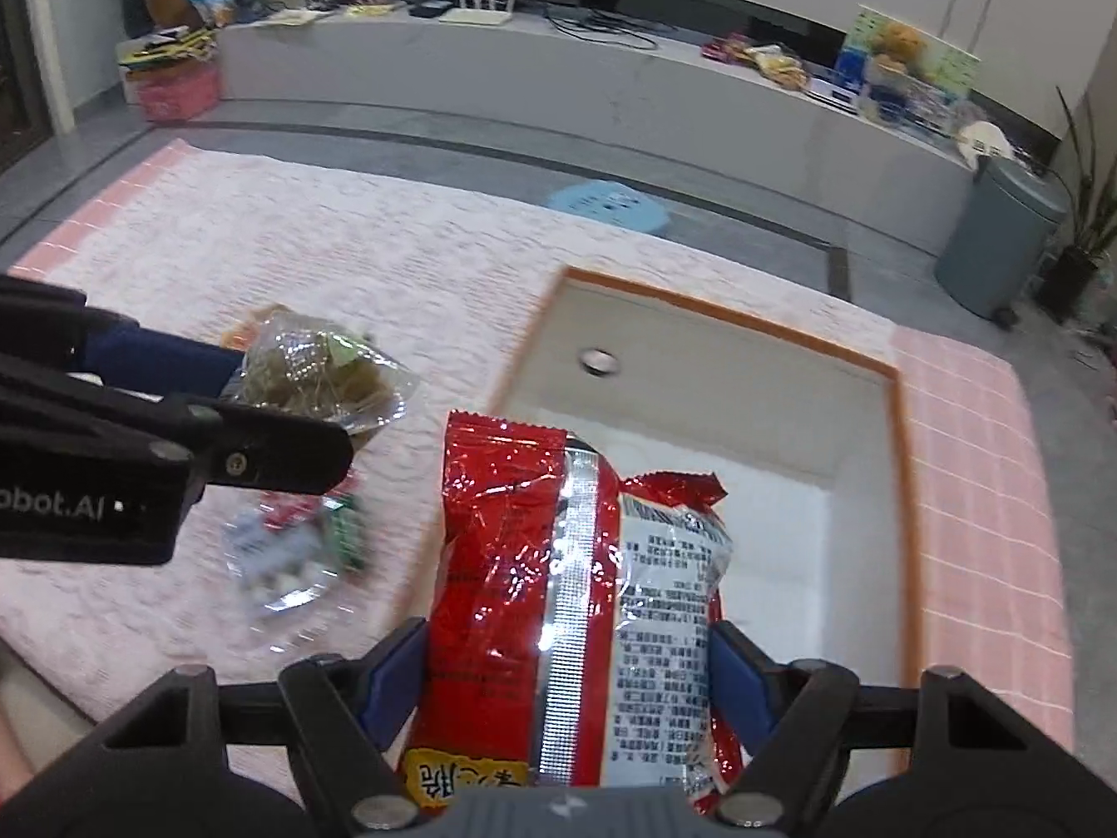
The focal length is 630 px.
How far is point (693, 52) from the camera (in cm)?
143.2
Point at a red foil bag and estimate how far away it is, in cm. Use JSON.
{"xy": [577, 604], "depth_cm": 13.2}
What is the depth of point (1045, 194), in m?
1.082
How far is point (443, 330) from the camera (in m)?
0.479
